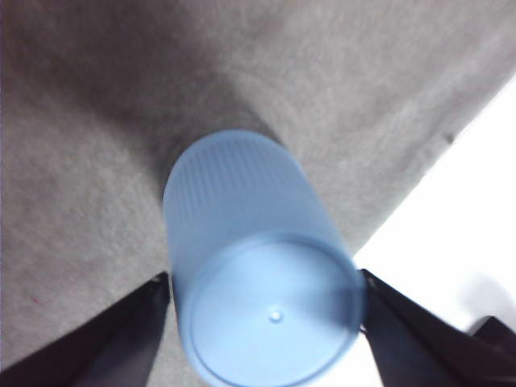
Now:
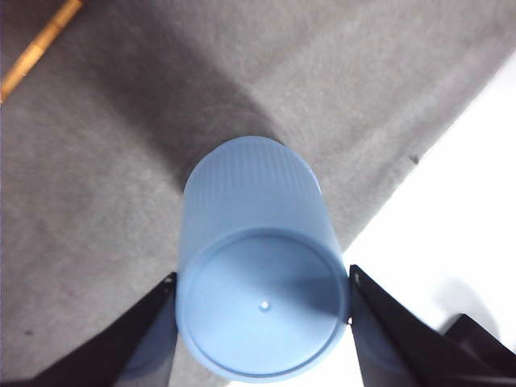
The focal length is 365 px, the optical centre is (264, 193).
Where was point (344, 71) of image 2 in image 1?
[370, 26]
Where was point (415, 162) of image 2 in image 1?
[449, 141]
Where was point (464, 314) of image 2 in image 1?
[493, 317]
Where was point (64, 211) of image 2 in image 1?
[22, 201]
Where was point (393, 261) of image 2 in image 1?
[418, 258]
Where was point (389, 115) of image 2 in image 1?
[422, 84]
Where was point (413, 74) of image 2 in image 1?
[453, 32]
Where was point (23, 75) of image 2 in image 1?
out of view
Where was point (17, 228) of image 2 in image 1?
out of view
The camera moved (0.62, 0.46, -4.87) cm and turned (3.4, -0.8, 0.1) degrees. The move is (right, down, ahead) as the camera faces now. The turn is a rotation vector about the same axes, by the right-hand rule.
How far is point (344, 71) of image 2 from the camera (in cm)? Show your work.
In image 1: (370, 26)
Lens distortion: small
With the camera's turn undone = (370, 26) rotated by (-3.4, 0.8, -0.1) degrees = (373, 51)
Shift in x = 373 - 344 = 29 px
Pixels from centre = 373 - 264 = 109 px
Depth = (focal length * move right - pixels from centre * move ahead) / shift = (365 * 0.62 - 109 * (-4.87)) / 29 = (226.3 - (-530.83)) / 29 = 757.13 / 29 = 26.1 cm
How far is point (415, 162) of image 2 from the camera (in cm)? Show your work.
In image 1: (449, 141)
Lens distortion: small
With the camera's turn undone = (449, 141) rotated by (-3.4, 0.8, -0.1) degrees = (454, 162)
Shift in x = 454 - 415 = 39 px
Pixels from centre = 454 - 264 = 190 px
Depth = (focal length * move right - pixels from centre * move ahead) / shift = (365 * 0.62 - 190 * (-4.87)) / 39 = (226.3 - (-925.3)) / 39 = 1151.6 / 39 = 29.5 cm
